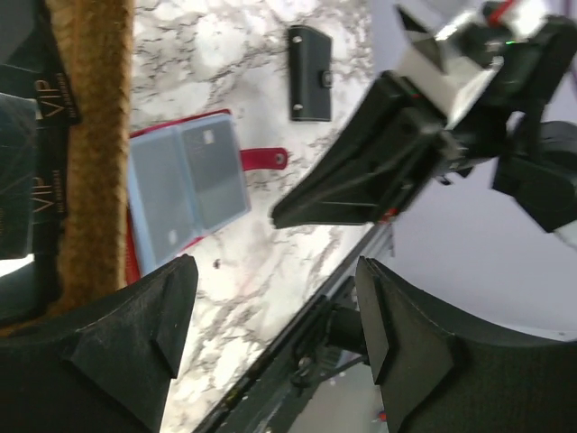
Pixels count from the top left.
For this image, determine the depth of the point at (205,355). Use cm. around 34.0 cm
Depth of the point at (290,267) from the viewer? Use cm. around 45.7 cm
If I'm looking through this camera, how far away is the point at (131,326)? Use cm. around 8.8 cm
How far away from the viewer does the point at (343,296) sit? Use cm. around 59.0 cm
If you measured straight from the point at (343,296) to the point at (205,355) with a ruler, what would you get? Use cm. around 30.3 cm
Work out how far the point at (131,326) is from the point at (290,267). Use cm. around 37.2 cm
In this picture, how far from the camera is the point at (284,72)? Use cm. around 40.5 cm
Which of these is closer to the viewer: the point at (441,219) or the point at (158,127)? the point at (158,127)
